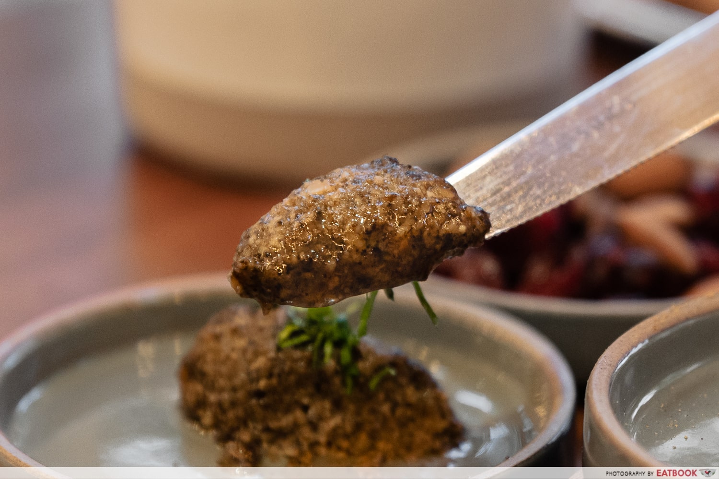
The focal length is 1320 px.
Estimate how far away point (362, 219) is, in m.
0.217
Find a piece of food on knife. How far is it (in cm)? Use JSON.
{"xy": [355, 236], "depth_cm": 21.6}
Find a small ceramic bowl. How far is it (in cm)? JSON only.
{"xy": [562, 318], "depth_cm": 28.4}
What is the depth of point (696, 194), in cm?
36.4
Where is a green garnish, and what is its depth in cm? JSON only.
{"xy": [339, 336], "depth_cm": 25.1}
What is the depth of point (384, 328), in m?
0.281
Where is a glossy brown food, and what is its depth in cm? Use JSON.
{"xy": [309, 401], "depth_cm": 24.6}
